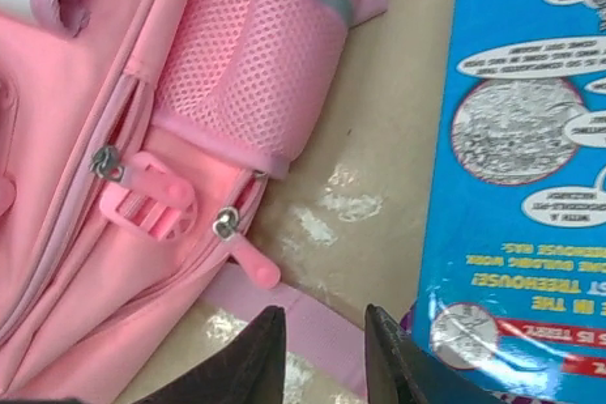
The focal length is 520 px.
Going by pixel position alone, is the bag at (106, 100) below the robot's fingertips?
No.
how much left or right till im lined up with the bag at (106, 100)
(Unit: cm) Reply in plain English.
About 8.9 centimeters left.
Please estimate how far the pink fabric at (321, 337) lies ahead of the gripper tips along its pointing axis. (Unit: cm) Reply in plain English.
It's 4.9 centimeters.
